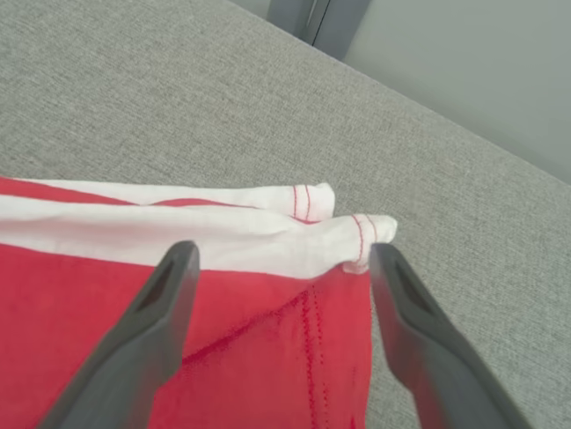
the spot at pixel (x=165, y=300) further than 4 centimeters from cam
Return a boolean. true
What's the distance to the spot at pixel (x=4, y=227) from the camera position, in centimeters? 13.6
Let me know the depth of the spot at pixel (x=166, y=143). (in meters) 0.181
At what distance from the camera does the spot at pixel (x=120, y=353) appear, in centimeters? 7.2
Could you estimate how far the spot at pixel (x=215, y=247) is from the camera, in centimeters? 15.0
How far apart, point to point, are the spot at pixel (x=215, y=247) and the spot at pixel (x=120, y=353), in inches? 3.1
